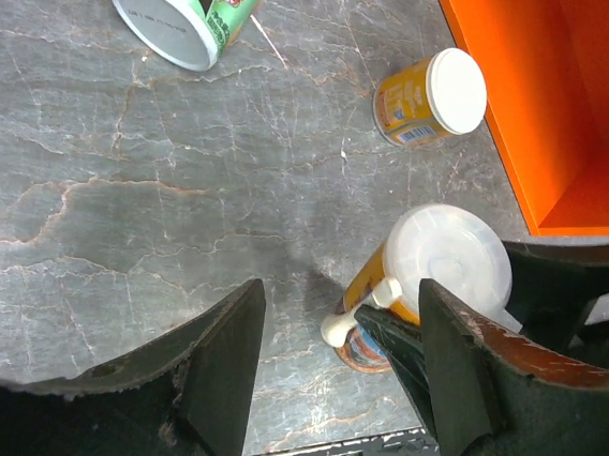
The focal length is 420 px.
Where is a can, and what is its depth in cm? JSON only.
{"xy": [433, 101], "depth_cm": 31.6}
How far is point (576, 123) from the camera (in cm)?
57.3
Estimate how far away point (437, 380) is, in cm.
11.6
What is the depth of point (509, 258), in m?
0.23
